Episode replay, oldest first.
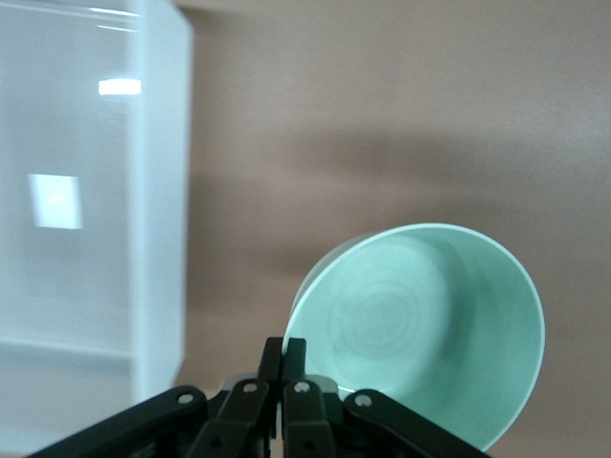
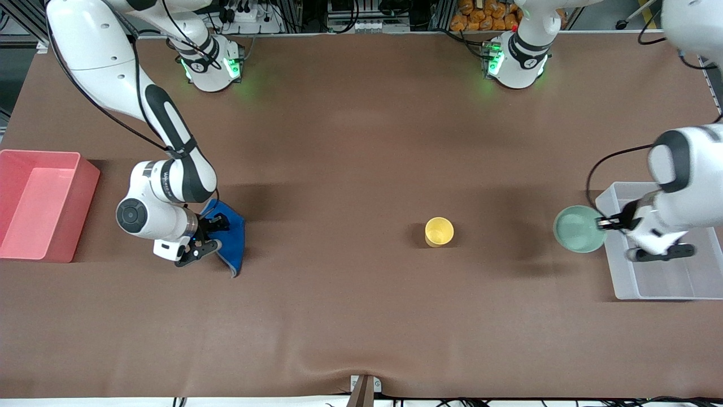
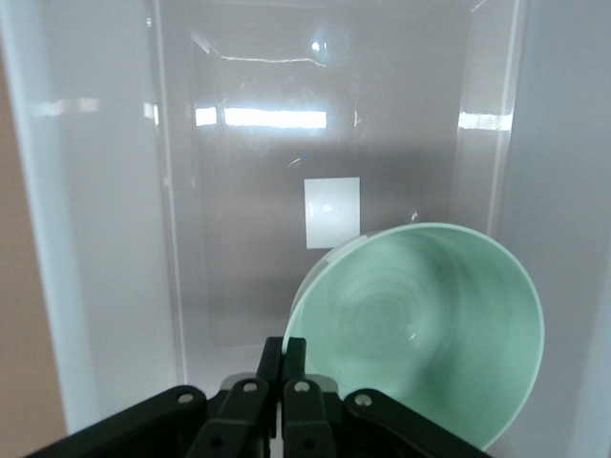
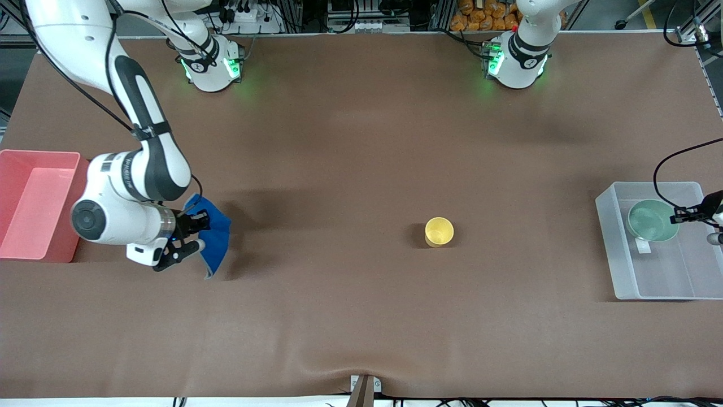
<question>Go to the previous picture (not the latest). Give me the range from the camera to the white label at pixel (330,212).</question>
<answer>It's about 0.241 metres away.</answer>
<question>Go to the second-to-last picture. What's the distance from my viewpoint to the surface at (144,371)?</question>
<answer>I'd say 0.262 metres.</answer>
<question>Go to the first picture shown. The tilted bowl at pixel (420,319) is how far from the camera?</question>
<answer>0.213 metres or so.</answer>
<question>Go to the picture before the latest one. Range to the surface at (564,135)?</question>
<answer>The depth is 0.186 metres.</answer>
